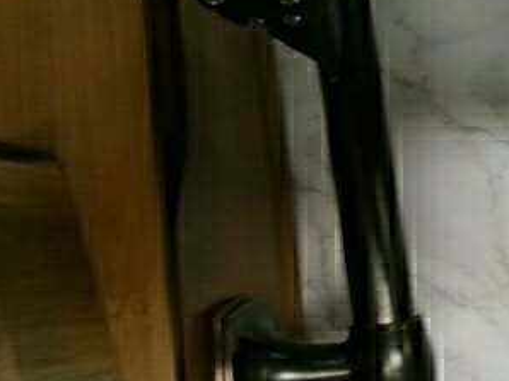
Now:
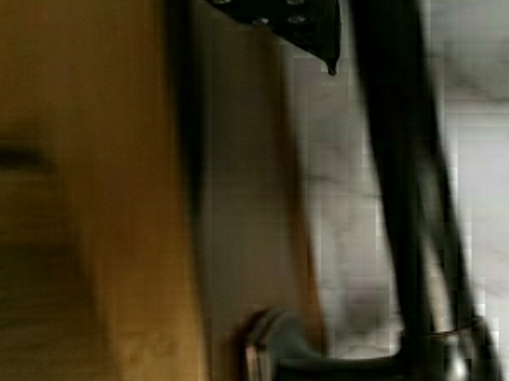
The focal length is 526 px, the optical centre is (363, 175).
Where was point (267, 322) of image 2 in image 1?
[238, 302]
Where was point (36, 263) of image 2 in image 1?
[46, 232]
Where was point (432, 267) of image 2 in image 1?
[378, 267]
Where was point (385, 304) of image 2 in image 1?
hidden
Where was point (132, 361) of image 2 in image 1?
[114, 316]
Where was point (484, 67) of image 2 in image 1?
[460, 101]
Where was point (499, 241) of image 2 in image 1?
[466, 258]
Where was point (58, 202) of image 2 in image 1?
[69, 189]
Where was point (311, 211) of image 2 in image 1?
[299, 221]
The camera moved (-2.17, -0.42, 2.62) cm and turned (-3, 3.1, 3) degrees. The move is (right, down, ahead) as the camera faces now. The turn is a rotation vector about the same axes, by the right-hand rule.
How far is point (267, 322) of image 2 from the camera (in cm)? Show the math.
Match in image 1: (238, 302)
Lens distortion: small
With the camera's turn undone = (238, 302) rotated by (3, -3.1, -3) degrees = (215, 282)
Shift in x = 215 − 267 = -52 px
Pixels from centre = 215 − 363 = -148 px
Depth = (focal length × move right − pixels from centre × move ahead) ÷ shift = (526 × (-2.17) − (-148) × 2.62) ÷ (-52) = (-1141.42 − (-387.76)) ÷ (-52) = -753.66 ÷ (-52) = 14.5 cm
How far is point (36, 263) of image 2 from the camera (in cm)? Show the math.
Match in image 1: (46, 232)
Lens distortion: small
With the camera's turn undone = (46, 232) rotated by (3, -3.1, -3) degrees = (11, 224)
Shift in y = 224 − 263 = -39 px
Pixels from centre = 224 − 175 = 49 px
Depth = (focal length × move down − pixels from centre × move ahead) ÷ shift = (526 × (-0.42) − 49 × 2.62) ÷ (-39) = (-220.92 − 128.38) ÷ (-39) = -349.3 ÷ (-39) = 9.0 cm
